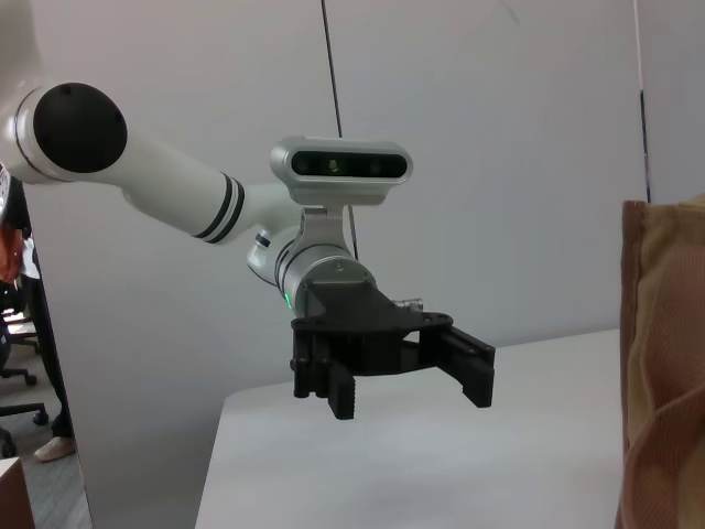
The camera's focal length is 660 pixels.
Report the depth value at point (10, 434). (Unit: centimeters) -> 266.2 cm
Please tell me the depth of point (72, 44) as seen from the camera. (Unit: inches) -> 30.9 in
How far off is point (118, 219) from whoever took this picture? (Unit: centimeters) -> 81.9 cm
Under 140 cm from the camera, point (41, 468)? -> no
